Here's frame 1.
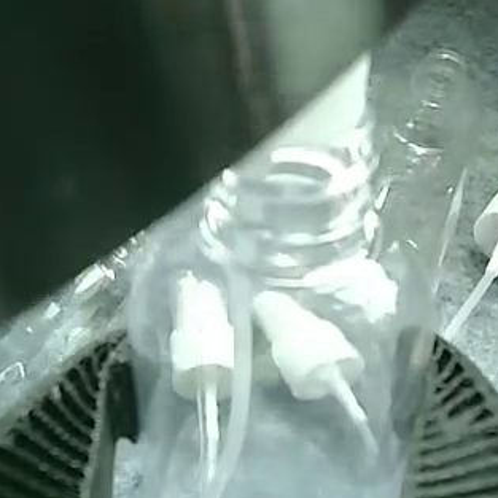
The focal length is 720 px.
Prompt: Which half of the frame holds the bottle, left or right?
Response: Right.

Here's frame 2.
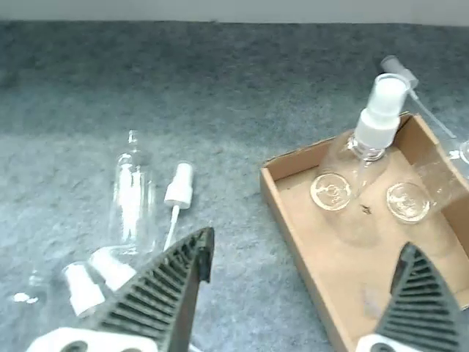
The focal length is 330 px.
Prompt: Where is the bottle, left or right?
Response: Right.

